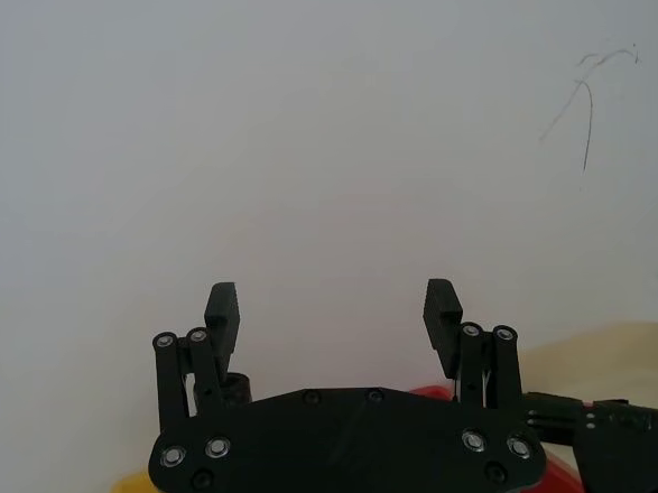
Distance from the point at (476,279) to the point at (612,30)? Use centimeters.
roughly 36 centimeters
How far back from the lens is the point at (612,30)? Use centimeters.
roughly 56 centimeters
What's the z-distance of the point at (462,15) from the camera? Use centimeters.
roughly 46 centimeters
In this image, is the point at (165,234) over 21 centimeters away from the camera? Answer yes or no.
yes
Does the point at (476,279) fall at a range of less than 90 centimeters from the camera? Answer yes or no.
yes
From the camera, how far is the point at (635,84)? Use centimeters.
roughly 59 centimeters
